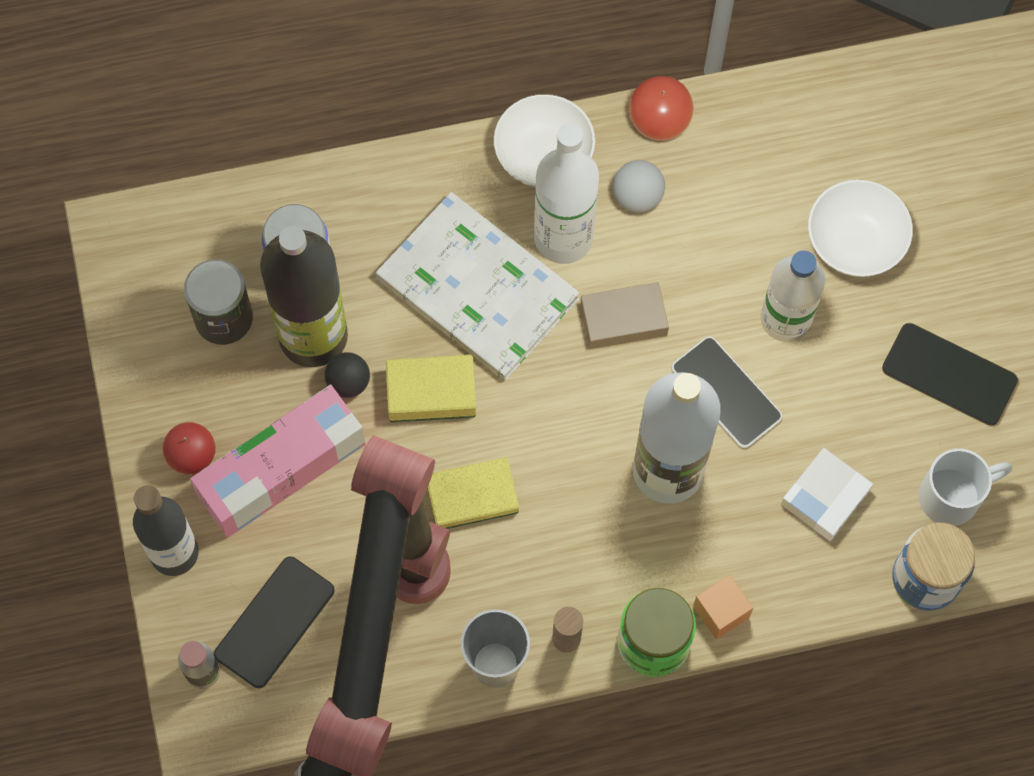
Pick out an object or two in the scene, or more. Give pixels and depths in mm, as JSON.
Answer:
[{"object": "bottle", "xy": [565, 199], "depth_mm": 2795}, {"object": "box", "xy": [624, 316], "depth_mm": 2921}]

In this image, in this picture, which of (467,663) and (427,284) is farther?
(427,284)

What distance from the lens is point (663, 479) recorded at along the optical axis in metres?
2.784

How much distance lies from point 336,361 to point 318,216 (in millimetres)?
181

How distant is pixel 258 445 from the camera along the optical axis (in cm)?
282.0

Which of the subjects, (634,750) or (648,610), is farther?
(634,750)

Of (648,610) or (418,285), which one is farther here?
(418,285)

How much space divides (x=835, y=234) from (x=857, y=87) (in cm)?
21.4

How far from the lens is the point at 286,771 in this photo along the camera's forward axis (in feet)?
11.420

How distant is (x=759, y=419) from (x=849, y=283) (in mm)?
222

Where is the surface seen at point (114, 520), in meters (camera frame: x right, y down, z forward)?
(-0.623, 0.205, 3.608)

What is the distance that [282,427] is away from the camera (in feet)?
9.278

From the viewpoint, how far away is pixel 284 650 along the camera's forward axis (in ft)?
9.183

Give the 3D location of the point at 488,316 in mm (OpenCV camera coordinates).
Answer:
(-36, -90, 2928)

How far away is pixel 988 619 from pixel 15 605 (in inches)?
58.60

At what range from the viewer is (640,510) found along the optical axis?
286.8 cm

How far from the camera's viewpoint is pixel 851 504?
2843mm

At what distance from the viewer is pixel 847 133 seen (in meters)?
3.040
